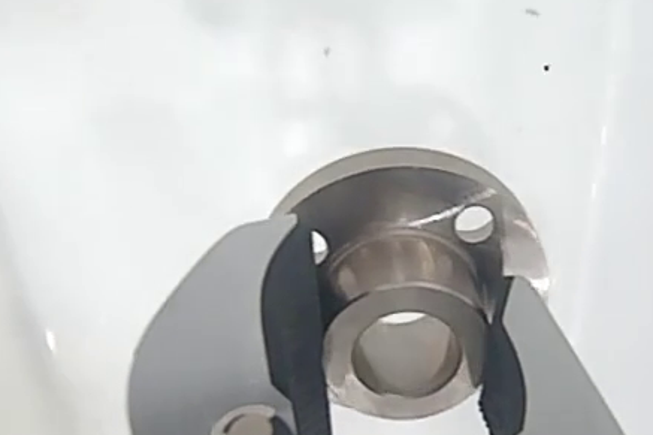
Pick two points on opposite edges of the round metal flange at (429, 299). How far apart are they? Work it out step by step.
Actual size ≈ 4.8 cm
Edges: (385, 150), (460, 401)
Size in pixels = √((460 − 385)² + (401 − 150)²) = 262 px
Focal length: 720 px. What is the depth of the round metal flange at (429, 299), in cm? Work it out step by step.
Distance = focal length × actual size / size in pixels = 720 × 4.8 / 262 = 13.2 cm
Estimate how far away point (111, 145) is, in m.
0.20
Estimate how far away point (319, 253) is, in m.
0.13
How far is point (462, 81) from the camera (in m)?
0.19
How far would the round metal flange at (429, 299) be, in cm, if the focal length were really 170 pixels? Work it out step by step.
Distance = focal length × actual size / size in pixels = 170 × 4.8 / 262 = 3.1 cm
